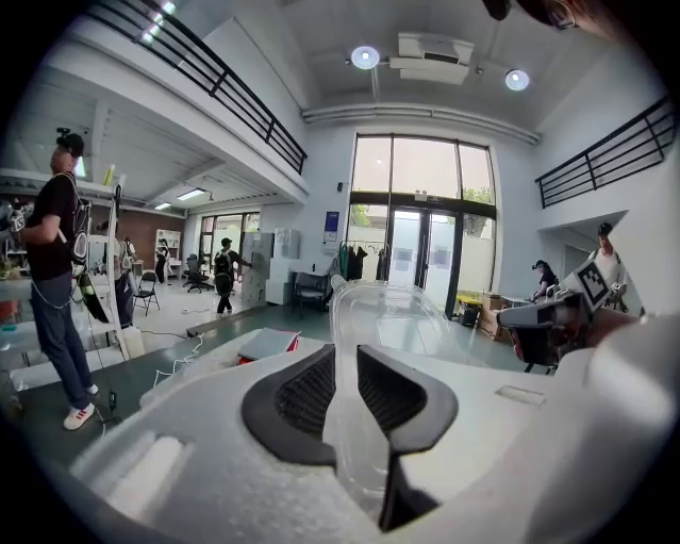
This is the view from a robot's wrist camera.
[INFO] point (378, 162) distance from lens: 3.4 m
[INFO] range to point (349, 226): 3.7 m
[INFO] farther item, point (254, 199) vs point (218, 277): point (254, 199)
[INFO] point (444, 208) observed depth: 3.1 m
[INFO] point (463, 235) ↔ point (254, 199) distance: 5.4 m
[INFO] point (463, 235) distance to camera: 3.1 m
